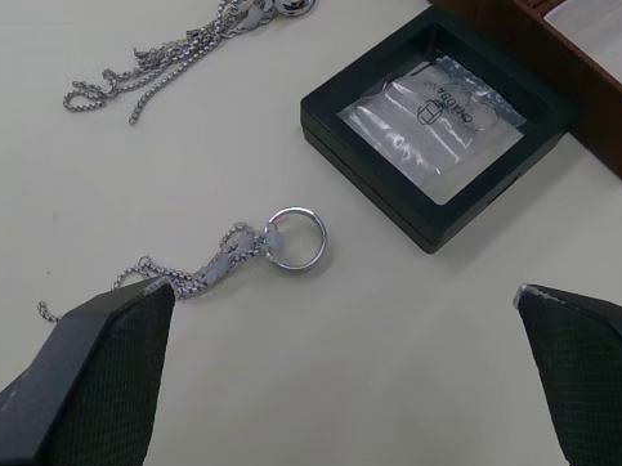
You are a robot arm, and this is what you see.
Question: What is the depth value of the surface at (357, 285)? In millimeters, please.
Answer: 167 millimeters.

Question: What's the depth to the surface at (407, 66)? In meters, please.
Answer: 0.194 meters.

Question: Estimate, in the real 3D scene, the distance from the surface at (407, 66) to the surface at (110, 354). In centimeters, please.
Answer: 16.2 centimeters.

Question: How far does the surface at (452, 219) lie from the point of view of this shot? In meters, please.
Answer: 0.158 meters.

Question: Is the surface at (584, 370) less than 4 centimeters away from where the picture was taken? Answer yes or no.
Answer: No.

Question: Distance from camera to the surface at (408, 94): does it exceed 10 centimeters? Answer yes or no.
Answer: Yes.

